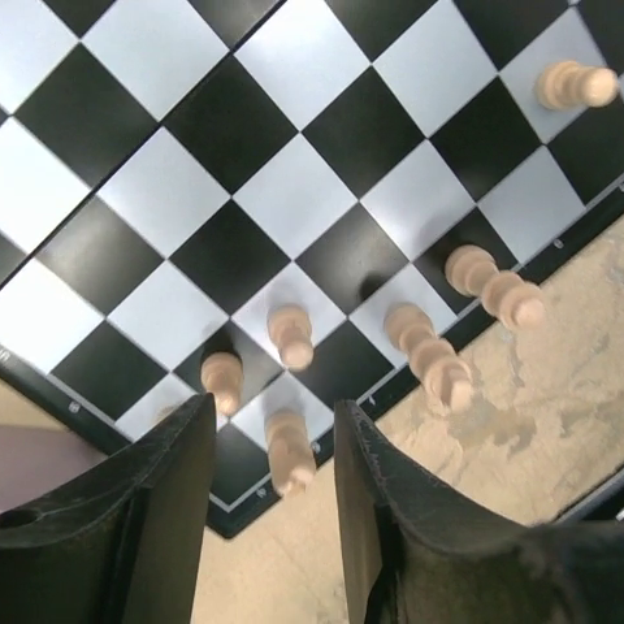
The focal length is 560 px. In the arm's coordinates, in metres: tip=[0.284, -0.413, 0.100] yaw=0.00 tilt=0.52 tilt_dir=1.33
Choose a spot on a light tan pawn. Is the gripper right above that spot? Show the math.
Light tan pawn: pixel (293, 467)
Going straight down, the gripper lands at: (257, 320)
Offset right in the picture ≈ 0.010 m
Offset up in the picture ≈ -0.044 m
Picture right, in the arm's axes = (cos(yaw), sin(yaw)) = (cos(0.00), sin(0.00)) = (1.000, 0.000)
Picture up, in the arm's axes = (-sin(yaw), cos(yaw)) = (0.000, 1.000)
Move = offset right · picture right + offset up · picture up = 0.010 · (1.000, 0.000) + (-0.044) · (0.000, 1.000) = (0.010, -0.044) m
Target = tip + move = (0.284, -0.413) + (0.010, -0.044) = (0.294, -0.457) m
Distance to move = √(0.010² + (-0.044)²) = 0.045 m
Lined up (within 0.02 m)? 0.045 ≥ 0.02, so no
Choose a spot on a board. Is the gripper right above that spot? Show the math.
Board: pixel (102, 174)
Going straight down, the gripper lands at: (257, 320)
Offset right in the picture ≈ -0.050 m
Offset up in the picture ≈ 0.053 m
Picture right, in the arm's axes = (cos(yaw), sin(yaw)) = (cos(0.00), sin(0.00)) = (1.000, 0.000)
Picture up, in the arm's axes = (-sin(yaw), cos(yaw)) = (0.000, 1.000)
Move = offset right · picture right + offset up · picture up = -0.050 · (1.000, 0.000) + 0.053 · (0.000, 1.000) = (-0.050, 0.053) m
Target = tip + move = (0.284, -0.413) + (-0.050, 0.053) = (0.234, -0.360) m
Distance to move = √((-0.050)² + 0.053²) = 0.073 m
Lined up (within 0.02 m)? 0.073 ≥ 0.02, so no
